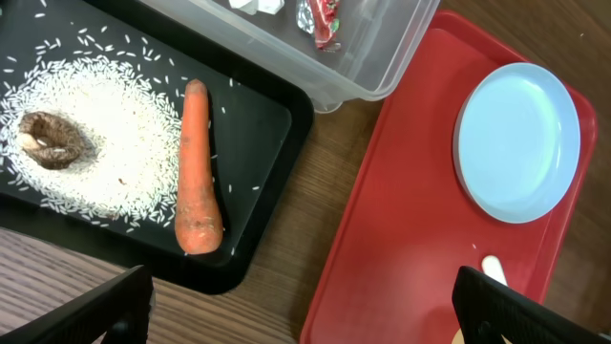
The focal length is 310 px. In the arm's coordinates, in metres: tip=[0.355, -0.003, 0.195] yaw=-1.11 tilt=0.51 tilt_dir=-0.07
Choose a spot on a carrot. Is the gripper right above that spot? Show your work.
Carrot: at (198, 214)
Where the gripper would land: (245, 202)
Offset right in the picture ≈ -0.040 m
Offset up in the picture ≈ -0.005 m
Picture right, in the arm's axes = (cos(yaw), sin(yaw)) = (cos(-1.11), sin(-1.11)) = (0.445, -0.896)
Picture up, in the arm's axes = (-sin(yaw), cos(yaw)) = (0.896, 0.445)
Move = offset right × picture right + offset up × picture up = -0.040 × (0.445, -0.896) + (-0.005) × (0.896, 0.445) = (-0.022, 0.034) m
Target = tip + move = (0.355, -0.003) + (-0.022, 0.034) = (0.333, 0.031) m
Length of the move = √((-0.022)² + 0.034²) = 0.040 m
Lined up (within 0.02 m)? 0.040 ≥ 0.02, so no
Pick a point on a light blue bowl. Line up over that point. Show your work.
Light blue bowl: at (516, 132)
Where the gripper would land: (245, 202)
Offset right in the picture ≈ 0.326 m
Offset up in the picture ≈ 0.079 m
Picture right, in the arm's axes = (cos(yaw), sin(yaw)) = (cos(-1.11), sin(-1.11)) = (0.445, -0.896)
Picture up, in the arm's axes = (-sin(yaw), cos(yaw)) = (0.896, 0.445)
Move = offset right × picture right + offset up × picture up = 0.326 × (0.445, -0.896) + 0.079 × (0.896, 0.445) = (0.216, -0.257) m
Target = tip + move = (0.355, -0.003) + (0.216, -0.257) = (0.571, -0.260) m
Length of the move = √(0.216² + (-0.257)²) = 0.336 m
Lined up before moving (within 0.02 m)? 0.336 ≥ 0.02, so no
